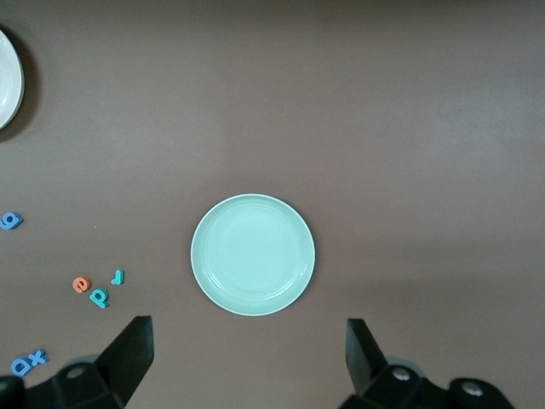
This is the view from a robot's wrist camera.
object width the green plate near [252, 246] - 19.8 centimeters
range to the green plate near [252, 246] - 54.5 centimeters
